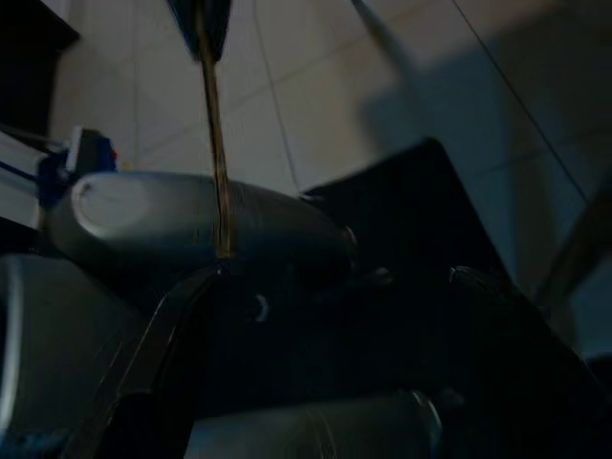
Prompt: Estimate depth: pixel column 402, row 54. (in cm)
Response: Its depth is about 91.0 centimeters.

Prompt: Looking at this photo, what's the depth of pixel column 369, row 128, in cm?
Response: 87.1 centimeters or so.

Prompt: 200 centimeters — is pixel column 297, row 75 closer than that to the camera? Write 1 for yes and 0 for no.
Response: 1

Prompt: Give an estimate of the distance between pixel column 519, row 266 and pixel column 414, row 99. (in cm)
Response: They're about 42.4 centimeters apart.

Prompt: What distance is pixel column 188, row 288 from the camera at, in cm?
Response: 8.8 centimeters or so.

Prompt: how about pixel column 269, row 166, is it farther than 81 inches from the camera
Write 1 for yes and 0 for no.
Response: 0

